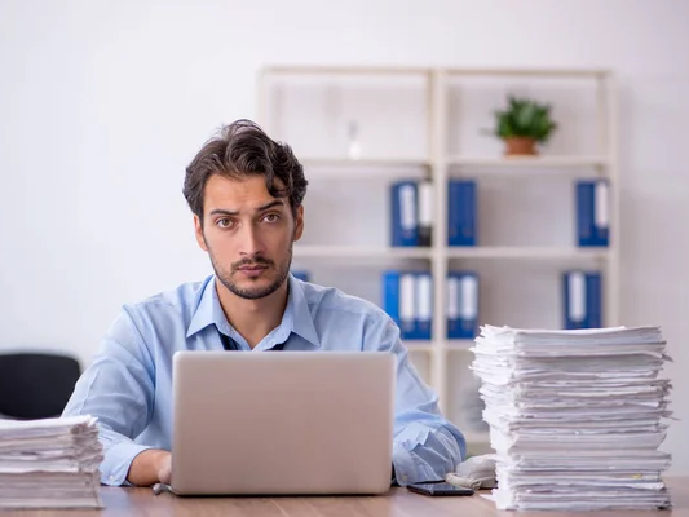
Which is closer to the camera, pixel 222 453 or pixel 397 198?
pixel 222 453

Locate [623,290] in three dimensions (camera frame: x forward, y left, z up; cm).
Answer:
(522, -132, -15)

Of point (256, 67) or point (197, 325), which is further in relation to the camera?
point (256, 67)

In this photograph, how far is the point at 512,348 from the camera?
181 cm

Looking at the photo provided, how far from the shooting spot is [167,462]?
1954mm

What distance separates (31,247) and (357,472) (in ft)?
11.4

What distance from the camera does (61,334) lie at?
16.4ft

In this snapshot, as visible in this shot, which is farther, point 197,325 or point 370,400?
point 197,325

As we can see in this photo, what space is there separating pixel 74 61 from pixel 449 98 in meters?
1.74

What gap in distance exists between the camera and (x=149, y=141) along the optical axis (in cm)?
505

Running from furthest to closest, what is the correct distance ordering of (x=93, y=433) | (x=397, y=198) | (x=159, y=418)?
1. (x=397, y=198)
2. (x=159, y=418)
3. (x=93, y=433)

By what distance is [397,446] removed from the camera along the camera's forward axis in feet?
7.09

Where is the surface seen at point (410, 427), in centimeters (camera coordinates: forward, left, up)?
(234, -14, -36)

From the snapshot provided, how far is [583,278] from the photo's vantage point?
16.2ft

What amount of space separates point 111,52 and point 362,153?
49.1 inches

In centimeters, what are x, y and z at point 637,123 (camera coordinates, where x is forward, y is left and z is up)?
(524, -139, 64)

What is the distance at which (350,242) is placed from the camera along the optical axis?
513 cm

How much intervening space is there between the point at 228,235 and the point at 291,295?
21 centimetres

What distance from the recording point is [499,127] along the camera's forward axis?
501cm

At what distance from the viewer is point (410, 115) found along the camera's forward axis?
516 cm

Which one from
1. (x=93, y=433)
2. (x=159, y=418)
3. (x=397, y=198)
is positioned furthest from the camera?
(x=397, y=198)

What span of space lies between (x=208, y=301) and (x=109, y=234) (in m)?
2.61

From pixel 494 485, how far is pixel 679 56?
3.74m
